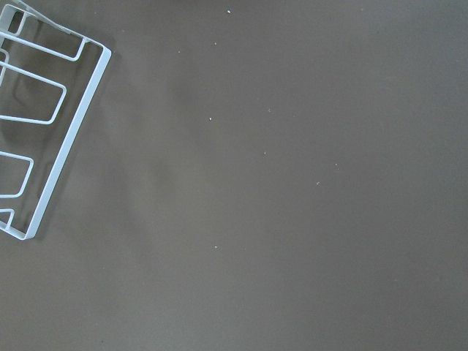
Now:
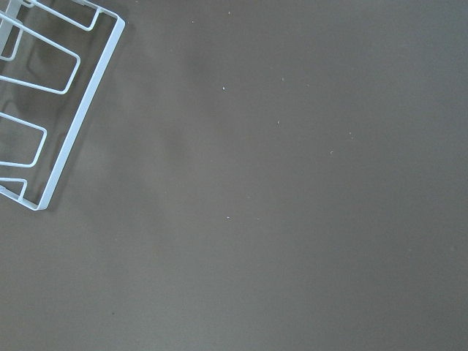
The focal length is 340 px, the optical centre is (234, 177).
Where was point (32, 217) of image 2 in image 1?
[19, 246]
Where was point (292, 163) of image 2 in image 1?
[279, 193]
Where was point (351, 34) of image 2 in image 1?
[336, 65]
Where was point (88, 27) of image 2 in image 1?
[73, 57]
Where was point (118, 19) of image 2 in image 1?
[104, 48]
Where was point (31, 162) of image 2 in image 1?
[17, 192]
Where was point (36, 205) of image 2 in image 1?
[23, 233]
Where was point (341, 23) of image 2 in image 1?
[327, 55]
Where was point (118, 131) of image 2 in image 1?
[105, 161]
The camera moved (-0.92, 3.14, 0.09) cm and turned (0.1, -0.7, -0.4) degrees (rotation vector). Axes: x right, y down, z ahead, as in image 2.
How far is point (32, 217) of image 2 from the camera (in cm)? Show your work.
Same point in image 1: (19, 246)
Lens distortion: small
Without the rotation = (19, 246) rotated by (-0.1, 0.7, 0.4) degrees = (24, 245)
Parallax in y = 245 − 217 = 28 px
Pixels from centre = 245 − 177 = 68 px
Depth = (focal length × move down − pixels from centre × move ahead) / parallax = (340 × 3.14 − 68 × 0.09) / 28 = (1067.6 − 6.12) / 28 = 1061.48 / 28 = 37.9 cm
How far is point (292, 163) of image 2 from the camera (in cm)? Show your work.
Same point in image 1: (279, 193)
Lens distortion: small
Without the rotation = (279, 193) rotated by (-0.1, 0.7, 0.4) degrees = (283, 194)
Parallax in y = 194 − 163 = 31 px
Pixels from centre = 194 − 177 = 17 px
Depth = (focal length × move down − pixels from centre × move ahead) / parallax = (340 × 3.14 − 17 × 0.09) / 31 = (1067.6 − 1.53) / 31 = 1066.07 / 31 = 34.4 cm
